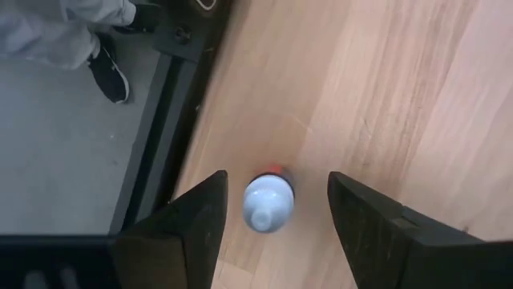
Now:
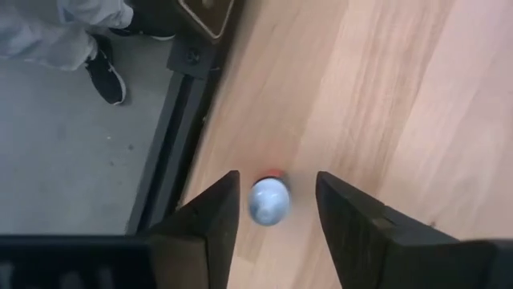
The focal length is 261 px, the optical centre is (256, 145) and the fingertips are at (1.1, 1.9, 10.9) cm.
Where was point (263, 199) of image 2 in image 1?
[259, 200]
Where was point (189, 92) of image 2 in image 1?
[178, 77]
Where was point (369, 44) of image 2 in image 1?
[388, 16]
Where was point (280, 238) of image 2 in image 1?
[283, 247]
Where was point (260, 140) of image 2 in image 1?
[260, 130]
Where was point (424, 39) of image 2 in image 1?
[455, 9]
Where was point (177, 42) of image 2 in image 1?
[165, 18]
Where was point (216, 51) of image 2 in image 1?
[209, 29]
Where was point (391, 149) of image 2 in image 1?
[415, 142]
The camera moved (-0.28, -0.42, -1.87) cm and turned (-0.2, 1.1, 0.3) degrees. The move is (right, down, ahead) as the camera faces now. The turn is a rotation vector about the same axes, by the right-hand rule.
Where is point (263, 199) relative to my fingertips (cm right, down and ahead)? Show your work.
Same point in image 1: (259, 200)
Lens distortion: small
Corrected for the turn = (259, 200) rotated by (0.2, -1.1, -0.3) degrees = (254, 199)
Disparity in x = 254 − 263 = -9 px, too small to triangulate
Estimated depth ≈ 10.5 cm
Right of the camera = (x − centre x) × depth / focal length = (263 − 256) × 10.5 / 261 = 0.3 cm
Down from the camera = (y − centre y) × depth / focal length = (199 − 145) × 10.5 / 261 = 2.2 cm
From the fingertips = (right, down, depth) − fingertips = (0.3, 2.2, 10.5) − (1.1, 1.9, 10.9) = (-0.8, 0.3, -0.4) cm
If I closed now, would that point be between the fingertips? yes
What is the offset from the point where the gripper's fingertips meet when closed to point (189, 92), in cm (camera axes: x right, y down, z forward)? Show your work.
Same point in image 1: (178, 77)
Lens distortion: small
Corrected for the turn = (178, 77) rotated by (0.2, -1.1, -0.3) degrees = (172, 76)
Disparity in x = 172 − 189 = -17 px
Pixels from centre = 172 − 256 = -84 px
Depth = (focal length × move right − pixels from centre × move ahead) / disparity = (261 × (-0.28) − (-84) × (-1.87)) / (-17) = (-73.08 − 157.08) / (-17) = -230.16 / (-17) = 13.5 cm
Right of the camera = (x − centre x) × depth / focal length = (189 − 256) × 13.5 / 261 = -3.5 cm
Down from the camera = (y − centre y) × depth / focal length = (92 − 145) × 13.5 / 261 = -2.7 cm
From the fingertips = (right, down, depth) − fingertips = (-3.5, -2.7, 13.5) − (1.1, 1.9, 10.9) = (-4.6, -4.6, 2.6) cm
If I closed now, would that point be between the fingertips? no
